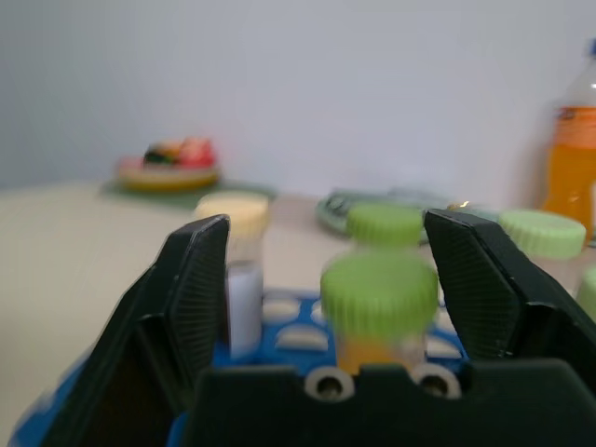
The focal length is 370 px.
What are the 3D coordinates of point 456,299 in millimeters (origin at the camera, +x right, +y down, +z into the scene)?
(37, 17, 83)

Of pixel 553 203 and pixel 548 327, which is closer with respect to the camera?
pixel 548 327

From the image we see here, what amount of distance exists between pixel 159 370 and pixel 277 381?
24 millimetres

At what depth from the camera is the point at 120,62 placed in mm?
834

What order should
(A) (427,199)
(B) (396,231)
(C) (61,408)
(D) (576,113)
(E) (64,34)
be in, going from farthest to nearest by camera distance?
1. (E) (64,34)
2. (A) (427,199)
3. (D) (576,113)
4. (B) (396,231)
5. (C) (61,408)

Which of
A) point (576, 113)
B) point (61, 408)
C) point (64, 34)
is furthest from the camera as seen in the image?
point (64, 34)

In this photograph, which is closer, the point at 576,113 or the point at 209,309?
the point at 209,309

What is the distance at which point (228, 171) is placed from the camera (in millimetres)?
832

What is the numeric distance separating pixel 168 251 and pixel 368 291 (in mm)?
59

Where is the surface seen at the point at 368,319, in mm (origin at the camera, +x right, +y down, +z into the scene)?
(21, 27, 103)

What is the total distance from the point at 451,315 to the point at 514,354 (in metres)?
0.02

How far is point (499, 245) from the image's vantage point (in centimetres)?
7.2

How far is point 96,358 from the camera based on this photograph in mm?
58

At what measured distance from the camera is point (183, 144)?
798 mm

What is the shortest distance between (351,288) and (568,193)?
478 mm

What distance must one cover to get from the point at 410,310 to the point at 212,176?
2.480 ft

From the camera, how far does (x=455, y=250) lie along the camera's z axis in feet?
0.27

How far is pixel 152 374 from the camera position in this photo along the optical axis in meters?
0.06

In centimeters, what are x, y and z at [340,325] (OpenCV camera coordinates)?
(1.4, 3.0, 10.8)

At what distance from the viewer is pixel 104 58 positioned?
2.768 ft

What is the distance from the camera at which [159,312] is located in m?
0.06

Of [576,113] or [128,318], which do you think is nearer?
[128,318]

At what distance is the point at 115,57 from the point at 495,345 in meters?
0.97
